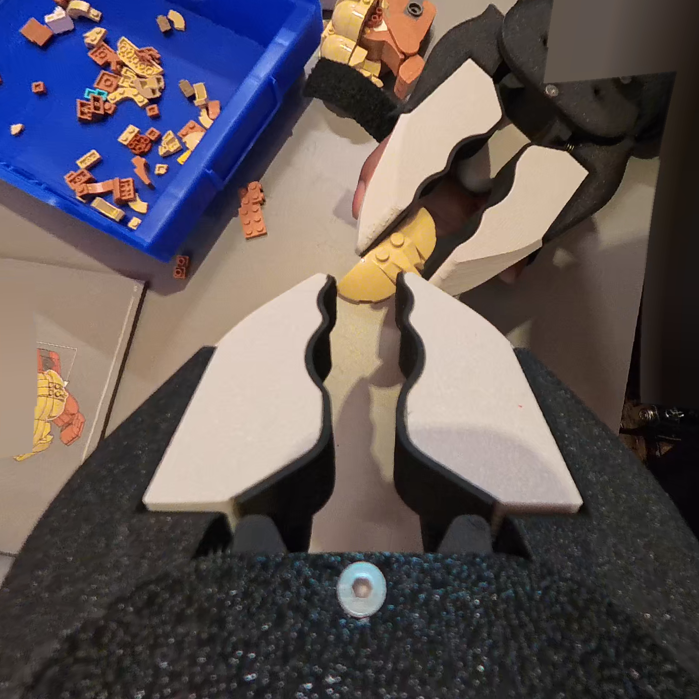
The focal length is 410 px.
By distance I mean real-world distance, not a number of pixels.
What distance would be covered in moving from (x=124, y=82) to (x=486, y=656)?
0.407 meters

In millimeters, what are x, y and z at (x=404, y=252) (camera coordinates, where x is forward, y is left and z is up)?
(142, -21, 36)

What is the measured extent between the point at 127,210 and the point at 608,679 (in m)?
0.345

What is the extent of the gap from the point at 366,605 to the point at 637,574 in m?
0.036

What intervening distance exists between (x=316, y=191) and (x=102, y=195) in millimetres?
159

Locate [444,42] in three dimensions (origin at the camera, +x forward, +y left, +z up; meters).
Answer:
(0.150, -0.039, 0.124)

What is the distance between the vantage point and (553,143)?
160 millimetres

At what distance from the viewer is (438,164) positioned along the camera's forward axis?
14.3cm

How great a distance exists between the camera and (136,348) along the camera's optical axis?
0.947 ft

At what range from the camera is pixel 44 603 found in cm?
5.6

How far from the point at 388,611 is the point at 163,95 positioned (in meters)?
0.379

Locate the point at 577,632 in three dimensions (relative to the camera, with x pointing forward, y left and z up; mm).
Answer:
(48, -26, -31)

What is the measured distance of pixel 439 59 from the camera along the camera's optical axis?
0.149 metres

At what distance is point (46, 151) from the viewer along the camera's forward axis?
12.19 inches

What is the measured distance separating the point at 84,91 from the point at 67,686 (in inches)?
15.89

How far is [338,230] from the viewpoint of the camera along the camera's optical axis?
0.948 ft

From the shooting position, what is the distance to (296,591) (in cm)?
5.2

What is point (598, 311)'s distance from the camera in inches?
10.50
